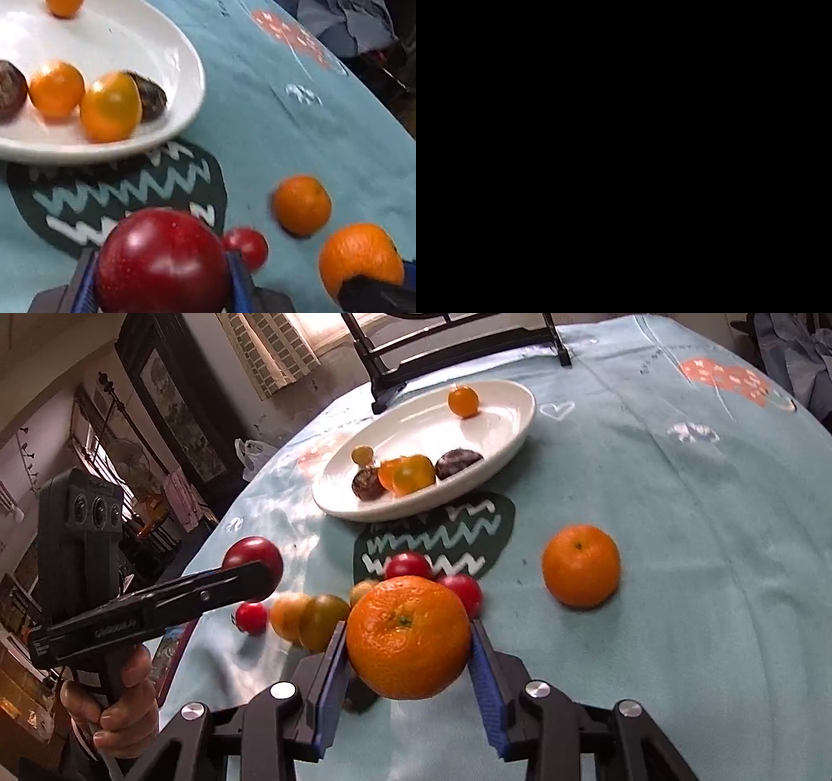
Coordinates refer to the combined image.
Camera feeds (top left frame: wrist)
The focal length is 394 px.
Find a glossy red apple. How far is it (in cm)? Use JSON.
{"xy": [160, 270], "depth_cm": 9.9}
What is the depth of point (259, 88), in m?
0.386
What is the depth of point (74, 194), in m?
0.218
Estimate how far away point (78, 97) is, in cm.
23.5
